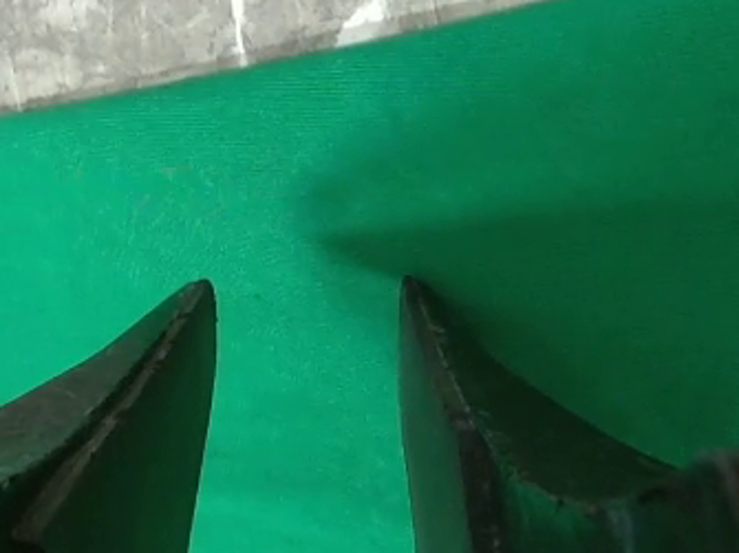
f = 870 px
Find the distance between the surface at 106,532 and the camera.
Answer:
83 millimetres.
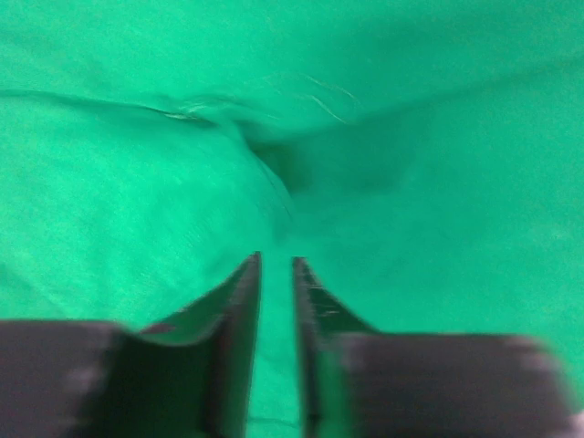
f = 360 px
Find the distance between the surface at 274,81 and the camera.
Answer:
172 millimetres.
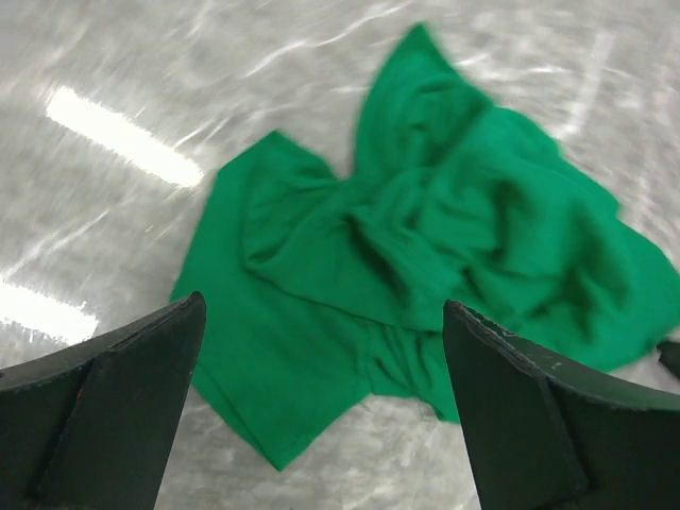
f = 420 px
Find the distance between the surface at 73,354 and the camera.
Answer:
91 millimetres.
